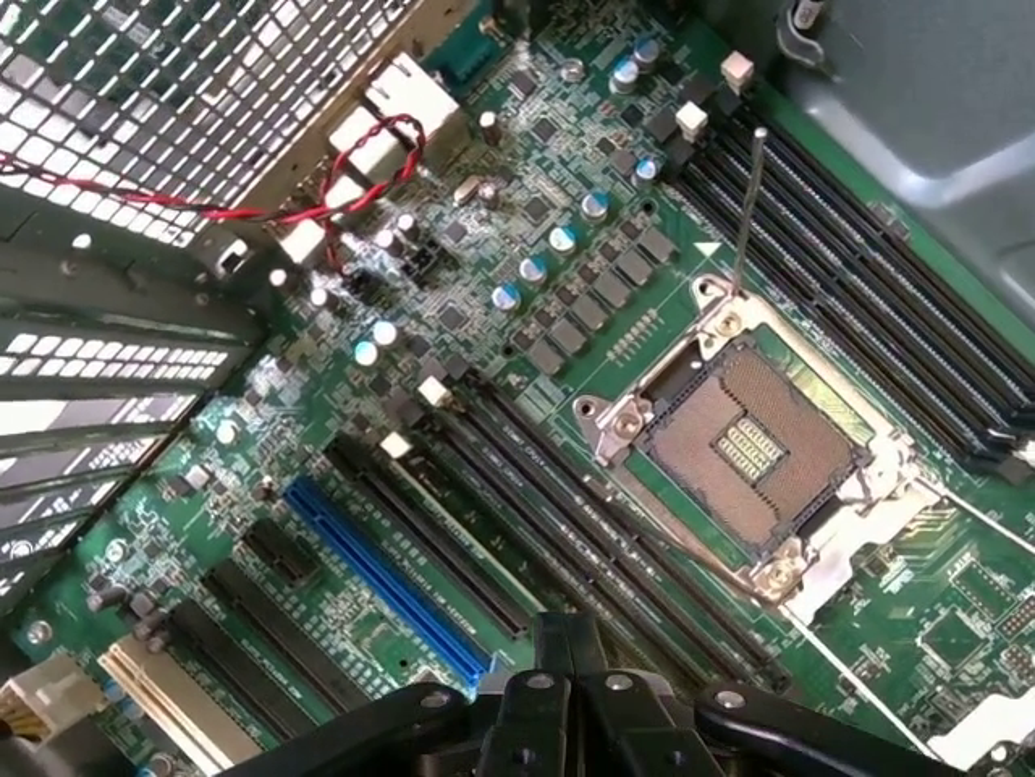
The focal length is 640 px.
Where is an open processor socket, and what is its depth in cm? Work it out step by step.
Position in the image: (747, 434)
Endpoints: (669, 537), (838, 367)
Size in the image = √((838 - 669)² + (537 - 367)²) = 240 px
True size ≈ 7.9 cm
Distance from the camera = focal length · true size / size in the image = 640 · 7.9 / 240 = 21.1 cm
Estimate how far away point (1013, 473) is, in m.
0.19
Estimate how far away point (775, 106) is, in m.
0.21
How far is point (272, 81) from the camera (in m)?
0.16
